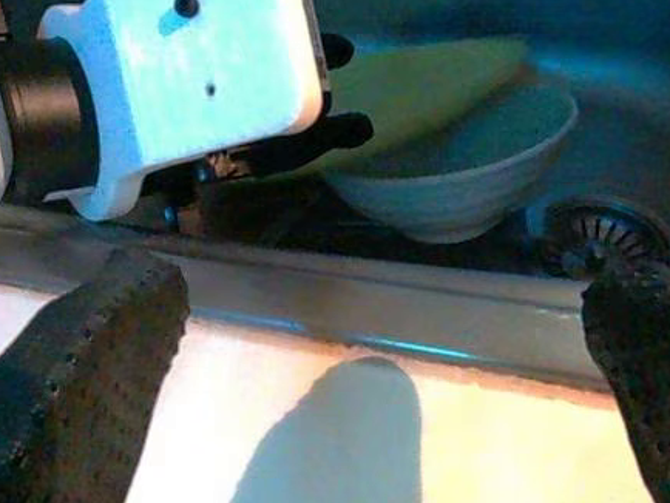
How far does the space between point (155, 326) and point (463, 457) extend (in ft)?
0.268

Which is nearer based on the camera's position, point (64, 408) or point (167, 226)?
point (64, 408)

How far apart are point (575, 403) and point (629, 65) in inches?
14.72

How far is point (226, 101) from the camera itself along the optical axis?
0.135m

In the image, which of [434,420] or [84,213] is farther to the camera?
[84,213]

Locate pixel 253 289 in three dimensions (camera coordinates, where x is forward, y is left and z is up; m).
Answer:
(0.178, 0.023, -0.011)

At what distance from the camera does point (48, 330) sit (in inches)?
2.89

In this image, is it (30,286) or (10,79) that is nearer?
(10,79)

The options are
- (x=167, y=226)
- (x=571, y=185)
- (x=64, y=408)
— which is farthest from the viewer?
(x=571, y=185)

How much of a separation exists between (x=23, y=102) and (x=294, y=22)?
0.246 feet

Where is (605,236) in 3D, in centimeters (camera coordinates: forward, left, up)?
(40.0, -17.7, 1.0)

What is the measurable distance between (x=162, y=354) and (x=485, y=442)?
0.265 feet

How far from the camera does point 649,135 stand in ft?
1.409

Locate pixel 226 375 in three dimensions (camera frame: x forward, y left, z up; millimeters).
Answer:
(164, 28, -32)

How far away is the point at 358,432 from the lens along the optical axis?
149mm

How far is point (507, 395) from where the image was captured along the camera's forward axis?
14.7cm

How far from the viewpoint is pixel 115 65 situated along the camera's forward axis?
0.478 feet

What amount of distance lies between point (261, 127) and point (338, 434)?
0.244 ft

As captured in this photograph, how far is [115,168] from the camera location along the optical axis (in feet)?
0.530

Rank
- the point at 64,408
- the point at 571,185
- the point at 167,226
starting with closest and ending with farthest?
1. the point at 64,408
2. the point at 167,226
3. the point at 571,185

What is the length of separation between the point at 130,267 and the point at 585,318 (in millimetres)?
73

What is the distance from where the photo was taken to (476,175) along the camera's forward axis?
0.301 meters

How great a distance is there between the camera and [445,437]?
0.144 m
